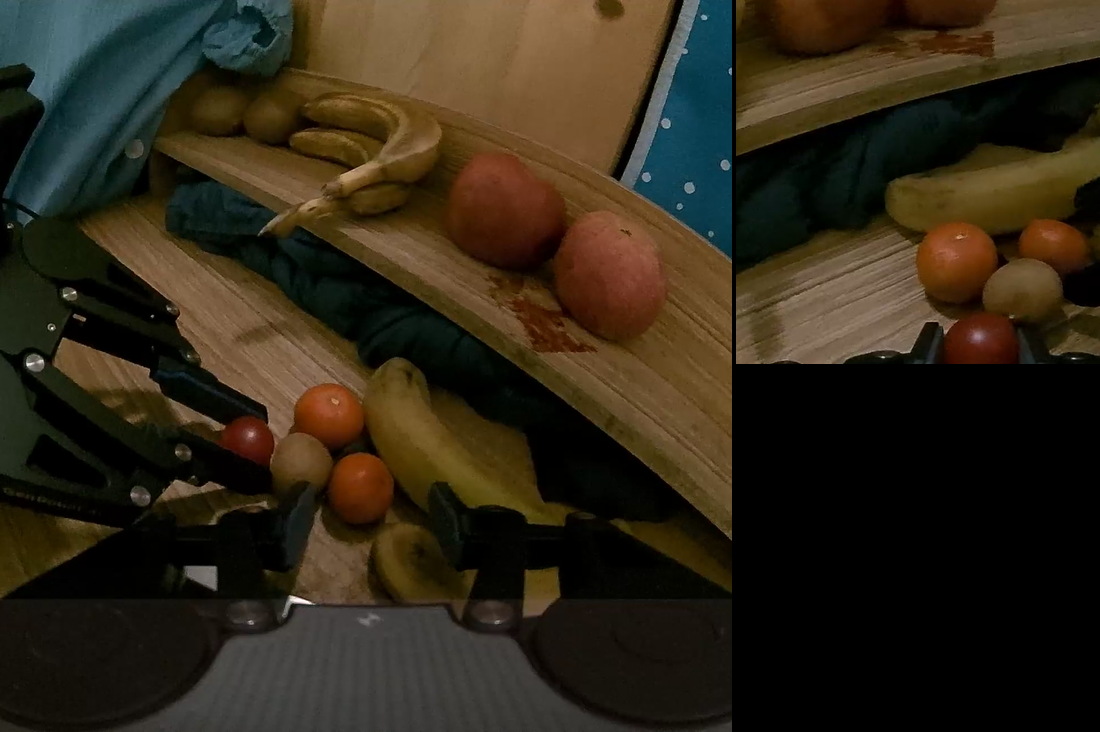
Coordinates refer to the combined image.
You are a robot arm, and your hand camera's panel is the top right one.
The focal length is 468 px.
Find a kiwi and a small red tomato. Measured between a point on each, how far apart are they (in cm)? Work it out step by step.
Kiwi: pixel (1023, 290), depth ≈ 16.3 cm
Small red tomato: pixel (981, 346), depth ≈ 14.6 cm
Gap in the image plane ≈ 2.2 cm
Depth gap = 16.3 − 14.6 = 1.7 cm
Distance = √(gap in the image plane² + depth gap²) = √(2.2² + 1.7²) = 2.8 cm
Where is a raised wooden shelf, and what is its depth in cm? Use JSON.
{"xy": [1068, 44], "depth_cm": 24.6}
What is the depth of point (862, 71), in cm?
19.8
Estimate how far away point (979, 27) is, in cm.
24.7
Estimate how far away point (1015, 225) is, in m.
0.202
